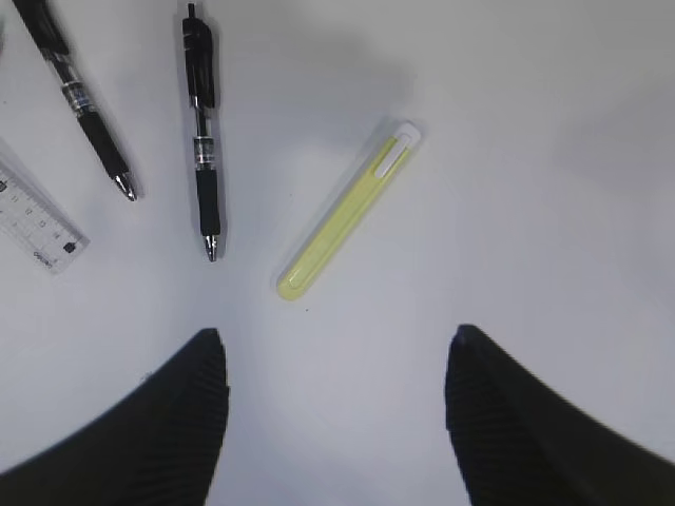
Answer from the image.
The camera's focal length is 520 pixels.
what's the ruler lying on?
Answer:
a white surface
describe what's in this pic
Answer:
Two black pens, part of a clear ruler and a slim yellow-green object with a white end are laid out on a white surface, with two dark gripper fingers at the bottom.
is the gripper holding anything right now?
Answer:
No, the gripper is open with nothing between its fingers.
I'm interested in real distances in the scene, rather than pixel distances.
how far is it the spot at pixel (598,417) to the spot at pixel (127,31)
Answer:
374 mm.
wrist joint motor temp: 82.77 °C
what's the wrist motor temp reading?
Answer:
The wrist joint motor temp reads 82.77 °C.
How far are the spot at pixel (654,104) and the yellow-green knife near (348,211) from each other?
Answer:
198 mm.
